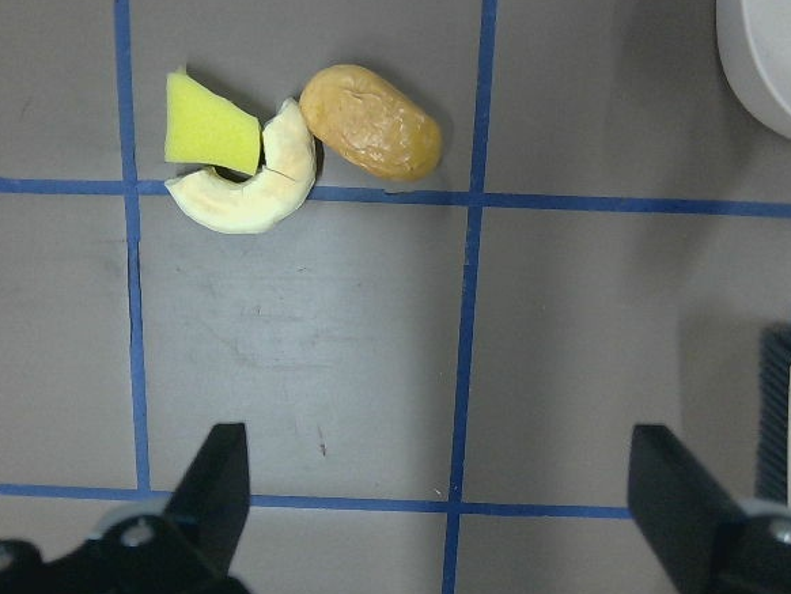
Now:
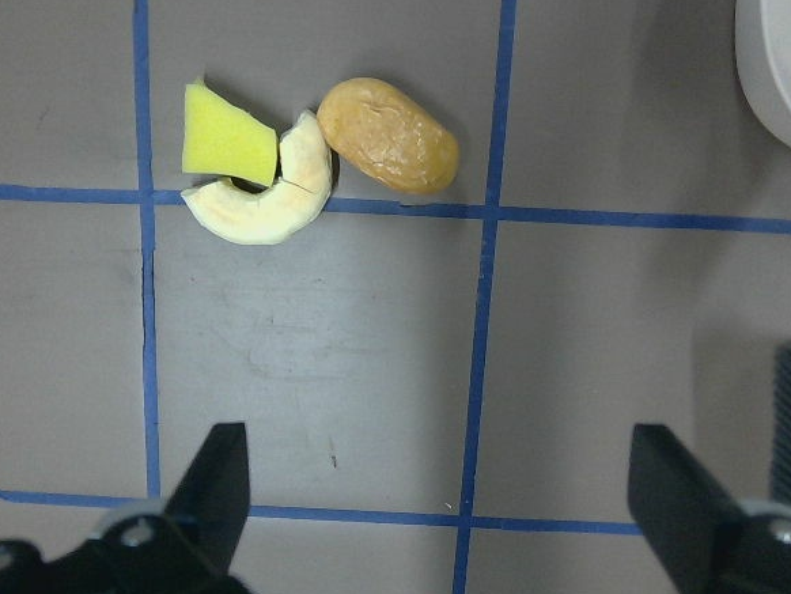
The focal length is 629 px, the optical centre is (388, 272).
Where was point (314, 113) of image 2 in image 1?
[296, 101]
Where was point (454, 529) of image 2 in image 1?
[444, 515]
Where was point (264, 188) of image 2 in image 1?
[248, 177]
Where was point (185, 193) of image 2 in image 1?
[169, 183]
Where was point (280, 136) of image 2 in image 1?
[263, 125]
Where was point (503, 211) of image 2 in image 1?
[488, 197]
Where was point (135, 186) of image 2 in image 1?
[119, 177]
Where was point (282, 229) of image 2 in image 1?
[266, 217]
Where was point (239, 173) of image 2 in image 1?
[223, 162]
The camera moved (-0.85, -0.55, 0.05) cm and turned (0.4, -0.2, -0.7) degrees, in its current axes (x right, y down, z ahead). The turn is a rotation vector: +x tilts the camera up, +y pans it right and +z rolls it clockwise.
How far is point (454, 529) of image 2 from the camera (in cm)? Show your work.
Match in image 1: (444, 515)
Lens distortion: small
Without the rotation = (444, 515) rotated by (-0.4, 0.2, 0.7) degrees = (443, 521)
Shift in x = 443 - 454 = -11 px
Pixels from centre = 443 - 388 = 55 px
Depth = (focal length × move right - pixels from centre × move ahead) / shift = (629 × (-0.85) - 55 × 0.05) / (-11) = (-534.65 - 2.75) / (-11) = -537.4 / (-11) = 48.9 cm
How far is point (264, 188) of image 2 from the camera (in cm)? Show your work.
Match in image 1: (248, 177)
Lens distortion: small
Without the rotation = (248, 177) rotated by (-0.4, 0.2, 0.7) degrees = (252, 180)
Shift in x = 252 - 264 = -12 px
Pixels from centre = 252 - 388 = -136 px
Depth = (focal length × move right - pixels from centre × move ahead) / shift = (629 × (-0.85) - (-136) × 0.05) / (-12) = (-534.65 - (-6.8)) / (-12) = -527.85 / (-12) = 44.0 cm
